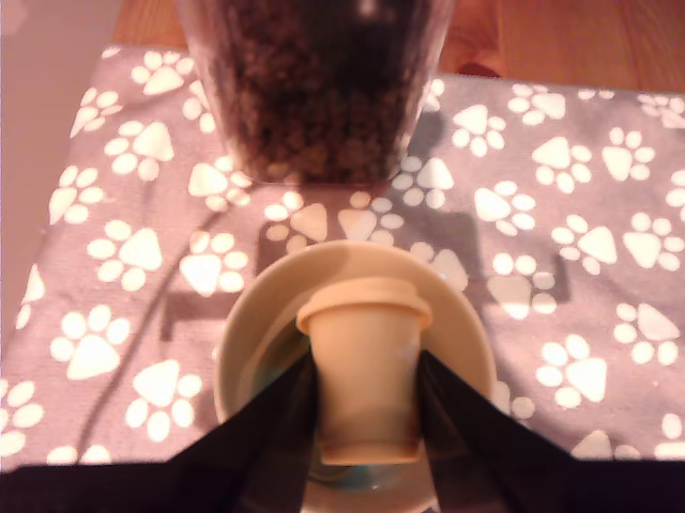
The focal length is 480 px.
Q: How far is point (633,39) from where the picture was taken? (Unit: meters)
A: 0.306 meters
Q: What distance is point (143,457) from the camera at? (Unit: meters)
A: 0.198 meters
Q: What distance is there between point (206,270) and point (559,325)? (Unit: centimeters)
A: 16.7 centimeters
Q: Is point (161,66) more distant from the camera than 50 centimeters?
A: No
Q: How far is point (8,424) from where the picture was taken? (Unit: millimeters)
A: 198 millimeters
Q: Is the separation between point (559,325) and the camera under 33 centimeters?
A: Yes
